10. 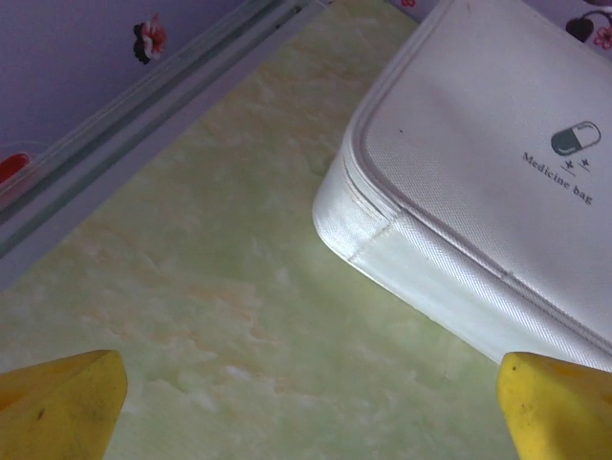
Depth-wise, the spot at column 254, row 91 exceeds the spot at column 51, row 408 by 26 cm.
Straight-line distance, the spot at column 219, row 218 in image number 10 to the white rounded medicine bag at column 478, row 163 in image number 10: 18 cm.
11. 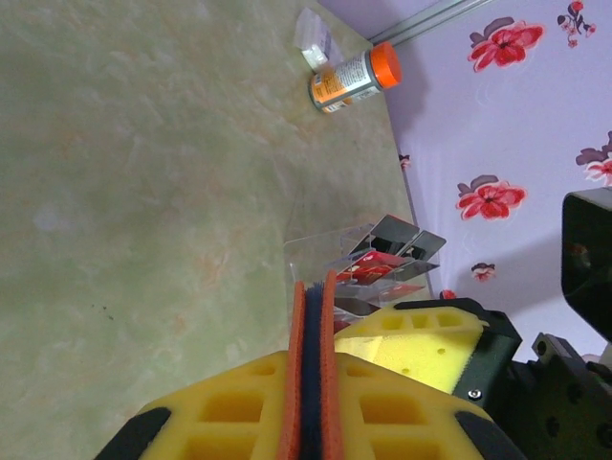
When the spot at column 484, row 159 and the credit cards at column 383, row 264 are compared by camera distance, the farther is the spot at column 484, row 159.
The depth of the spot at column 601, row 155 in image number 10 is 25 cm.
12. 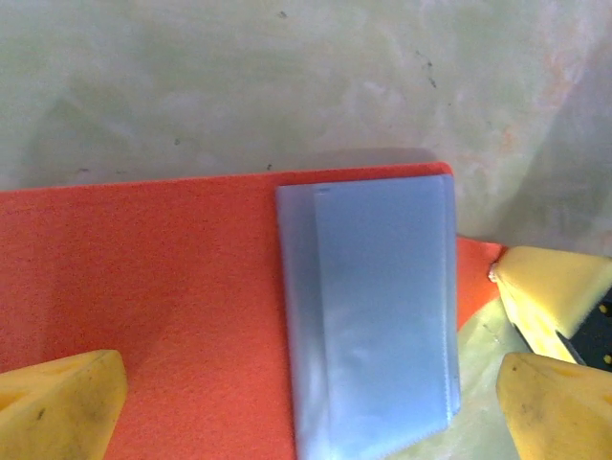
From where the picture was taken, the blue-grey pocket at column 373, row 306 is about 13 cm away.
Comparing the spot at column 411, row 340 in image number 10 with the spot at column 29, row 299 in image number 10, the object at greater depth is the spot at column 411, row 340 in image number 10.
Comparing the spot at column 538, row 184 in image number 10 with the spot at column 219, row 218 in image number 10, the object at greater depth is the spot at column 219, row 218 in image number 10.
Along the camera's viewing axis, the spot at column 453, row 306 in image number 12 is 14 cm out.
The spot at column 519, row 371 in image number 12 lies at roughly 8 cm from the camera.
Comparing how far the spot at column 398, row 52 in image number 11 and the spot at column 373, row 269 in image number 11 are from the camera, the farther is the spot at column 398, row 52 in image number 11.
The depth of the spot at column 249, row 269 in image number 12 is 12 cm.
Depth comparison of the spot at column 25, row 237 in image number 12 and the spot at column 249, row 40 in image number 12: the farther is the spot at column 249, row 40 in image number 12.
